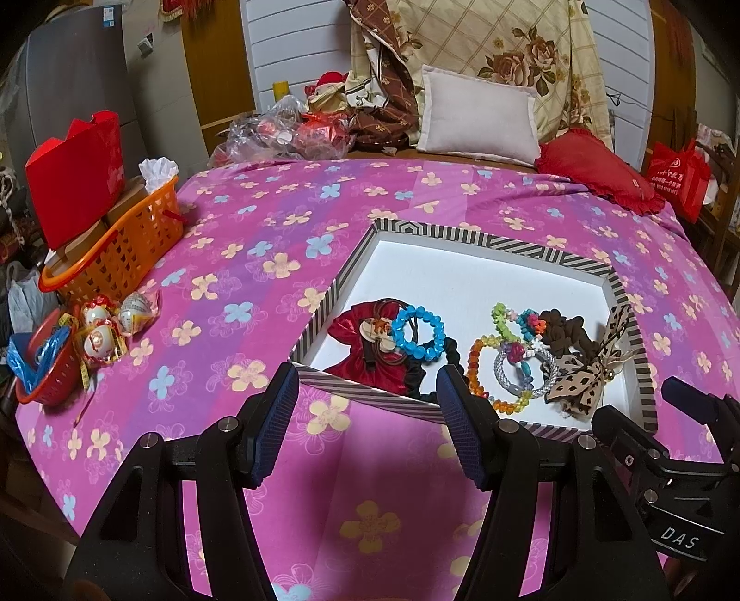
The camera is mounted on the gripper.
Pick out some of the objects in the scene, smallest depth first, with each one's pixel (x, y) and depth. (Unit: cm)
- silver bracelet: [543, 353]; 22.4 cm
- brown scrunchie: [560, 334]; 22.5 cm
- blue bead bracelet: [411, 348]; 23.1 cm
- striped white box: [321, 317]; 25.9 cm
- white pillow: [464, 115]; 72.3 cm

